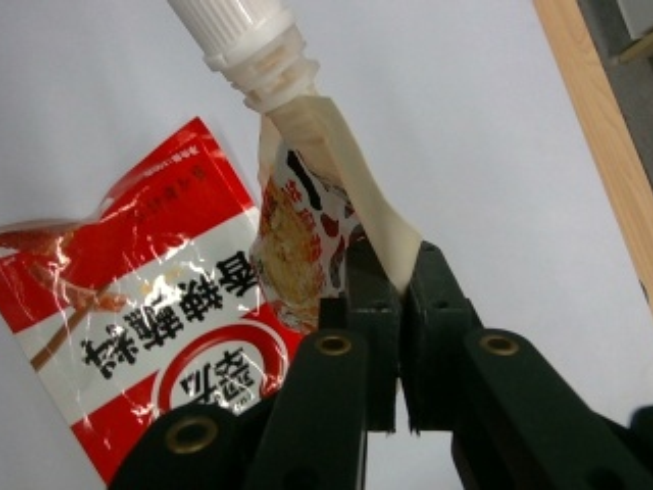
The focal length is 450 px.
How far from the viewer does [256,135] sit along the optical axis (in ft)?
1.040

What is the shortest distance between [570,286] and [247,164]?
0.281 metres

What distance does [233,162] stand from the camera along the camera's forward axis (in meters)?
0.309

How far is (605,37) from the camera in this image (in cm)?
132.1

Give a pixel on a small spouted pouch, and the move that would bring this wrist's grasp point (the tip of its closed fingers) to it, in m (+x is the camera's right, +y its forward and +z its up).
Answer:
(300,235), offset (-0.022, 0.021, 0.009)

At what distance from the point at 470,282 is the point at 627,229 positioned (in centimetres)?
20.6

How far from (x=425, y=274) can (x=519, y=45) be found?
1.315 ft

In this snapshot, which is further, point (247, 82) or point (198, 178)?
point (198, 178)

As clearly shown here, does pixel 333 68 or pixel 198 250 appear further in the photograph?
pixel 333 68

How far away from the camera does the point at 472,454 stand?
0.066 meters

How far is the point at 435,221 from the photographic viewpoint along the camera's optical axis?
1.121ft

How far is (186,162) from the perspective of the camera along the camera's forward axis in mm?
282

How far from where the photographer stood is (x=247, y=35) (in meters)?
0.081

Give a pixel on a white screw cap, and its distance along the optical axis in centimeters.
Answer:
(233, 31), 8.1 centimeters

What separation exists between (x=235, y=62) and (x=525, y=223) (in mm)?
337

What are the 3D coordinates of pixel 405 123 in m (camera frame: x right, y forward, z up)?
(0.063, 0.352, 0.097)

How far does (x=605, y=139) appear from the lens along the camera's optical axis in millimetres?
434

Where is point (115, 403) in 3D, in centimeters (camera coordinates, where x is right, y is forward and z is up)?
(-11.9, 25.7, -9.0)

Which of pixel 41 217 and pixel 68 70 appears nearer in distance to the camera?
pixel 41 217
